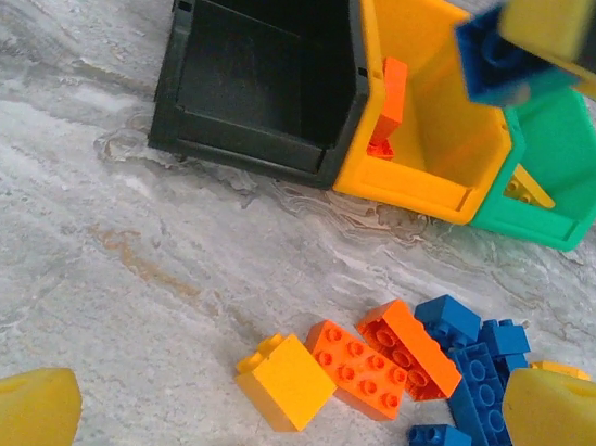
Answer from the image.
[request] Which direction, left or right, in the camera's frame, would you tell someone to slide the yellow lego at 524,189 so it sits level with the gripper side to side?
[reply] left
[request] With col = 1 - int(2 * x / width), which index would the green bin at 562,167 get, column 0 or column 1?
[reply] column 0
